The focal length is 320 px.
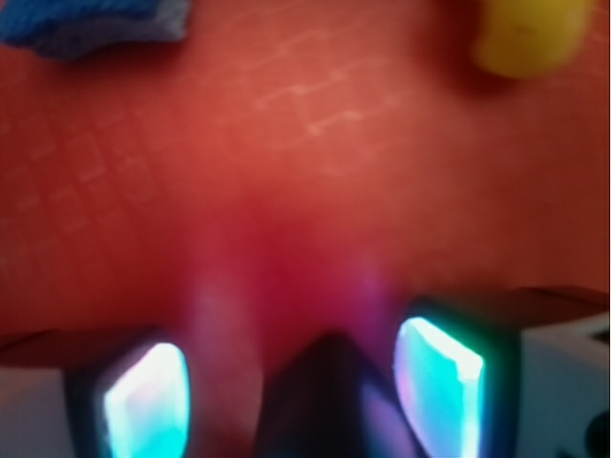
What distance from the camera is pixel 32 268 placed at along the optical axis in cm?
6.5

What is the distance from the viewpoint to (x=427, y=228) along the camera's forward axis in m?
0.067

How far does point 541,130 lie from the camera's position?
0.214ft

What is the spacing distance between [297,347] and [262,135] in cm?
4.6

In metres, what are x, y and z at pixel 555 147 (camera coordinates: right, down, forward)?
(0.060, -0.019, 0.066)

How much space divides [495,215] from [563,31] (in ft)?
0.121

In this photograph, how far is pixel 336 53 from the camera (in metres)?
0.062

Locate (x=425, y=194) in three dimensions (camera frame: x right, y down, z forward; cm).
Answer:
(2.9, -0.8, 6.6)

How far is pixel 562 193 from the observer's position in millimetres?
67

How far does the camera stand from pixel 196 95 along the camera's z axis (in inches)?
2.45

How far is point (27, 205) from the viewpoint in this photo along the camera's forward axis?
6.4 centimetres

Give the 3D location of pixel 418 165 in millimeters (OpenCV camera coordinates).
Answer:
(27, -14, 65)

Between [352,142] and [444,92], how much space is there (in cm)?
2.2

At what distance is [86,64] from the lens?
2.40 inches

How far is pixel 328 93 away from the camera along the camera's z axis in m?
0.063

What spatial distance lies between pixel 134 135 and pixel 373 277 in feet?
0.190

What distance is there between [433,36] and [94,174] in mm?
76

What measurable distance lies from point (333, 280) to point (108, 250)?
0.048 m
